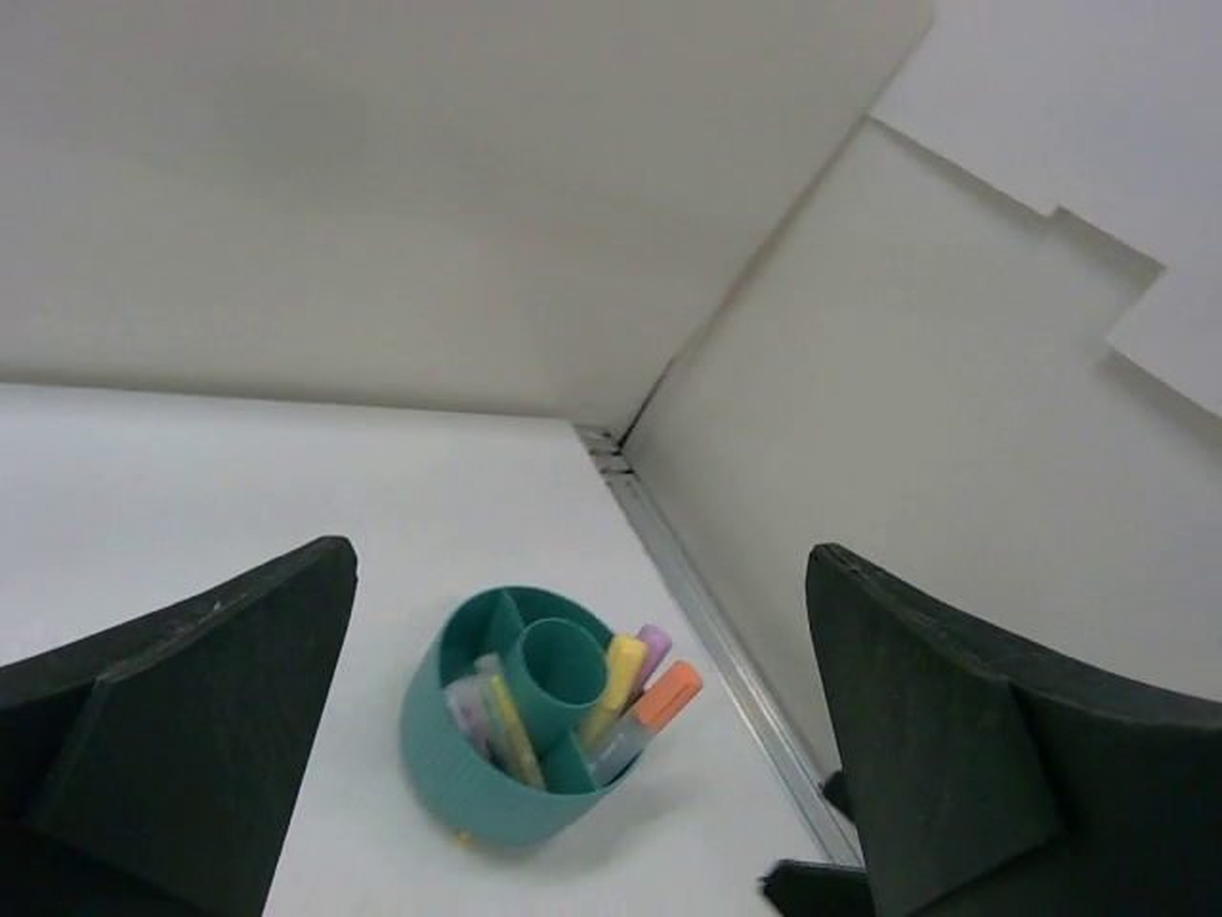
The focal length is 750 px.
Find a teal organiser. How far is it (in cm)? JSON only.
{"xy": [548, 640], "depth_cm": 47.6}
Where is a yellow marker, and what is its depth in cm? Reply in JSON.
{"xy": [625, 654], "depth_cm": 46.8}
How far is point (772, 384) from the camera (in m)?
0.78
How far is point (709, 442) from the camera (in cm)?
83.8
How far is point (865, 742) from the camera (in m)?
0.12
